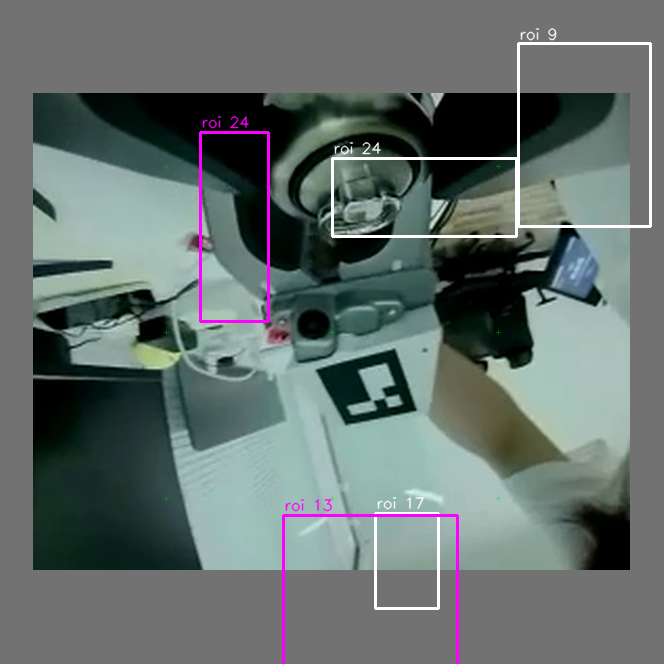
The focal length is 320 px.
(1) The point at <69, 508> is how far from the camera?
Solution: About 227mm.
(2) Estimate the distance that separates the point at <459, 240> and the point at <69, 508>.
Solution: About 2607mm.
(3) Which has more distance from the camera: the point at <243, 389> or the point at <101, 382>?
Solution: The point at <243, 389>.
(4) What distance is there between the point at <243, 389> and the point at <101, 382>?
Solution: About 745mm.
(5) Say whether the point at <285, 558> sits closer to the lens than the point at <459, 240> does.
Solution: Yes.
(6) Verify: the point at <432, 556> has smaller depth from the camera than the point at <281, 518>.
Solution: No.
